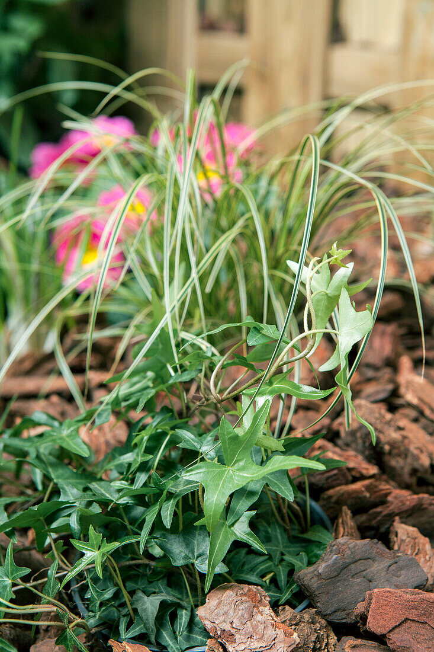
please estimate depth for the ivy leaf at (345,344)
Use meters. 0.39 meters.
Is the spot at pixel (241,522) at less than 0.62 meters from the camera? Yes.
